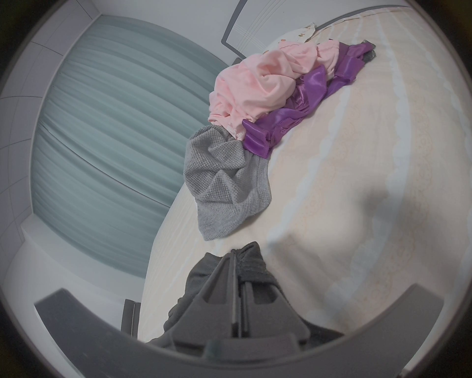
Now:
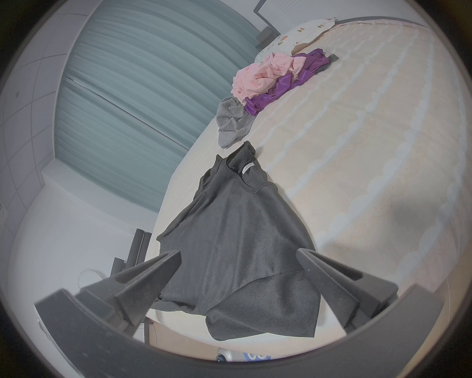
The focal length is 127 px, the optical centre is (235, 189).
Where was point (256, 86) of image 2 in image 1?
[263, 91]
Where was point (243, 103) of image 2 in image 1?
[237, 136]
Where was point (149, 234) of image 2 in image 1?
[140, 304]
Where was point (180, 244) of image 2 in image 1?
out of view
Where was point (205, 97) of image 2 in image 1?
[181, 145]
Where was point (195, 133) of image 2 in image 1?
[176, 187]
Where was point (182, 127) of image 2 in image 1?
[160, 181]
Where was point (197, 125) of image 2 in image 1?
[177, 177]
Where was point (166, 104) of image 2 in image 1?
[140, 157]
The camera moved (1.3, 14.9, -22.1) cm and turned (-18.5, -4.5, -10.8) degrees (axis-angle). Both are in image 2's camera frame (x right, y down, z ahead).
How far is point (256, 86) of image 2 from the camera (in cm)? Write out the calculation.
Match in image 1: (263, 91)
Lens distortion: too large to triangulate
Depth ≈ 31.2 cm
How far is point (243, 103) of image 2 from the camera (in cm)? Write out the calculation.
Match in image 1: (237, 136)
Lens distortion: too large to triangulate
Depth ≈ 36.9 cm
